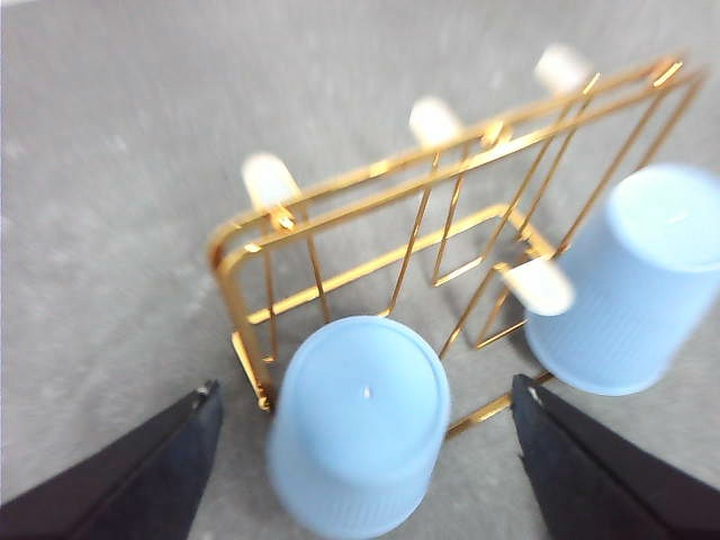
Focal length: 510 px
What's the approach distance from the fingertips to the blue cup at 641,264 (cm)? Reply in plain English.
The approach depth from the fingertips to the blue cup at 641,264 is about 9.9 centimeters.
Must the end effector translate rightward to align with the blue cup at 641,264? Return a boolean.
True
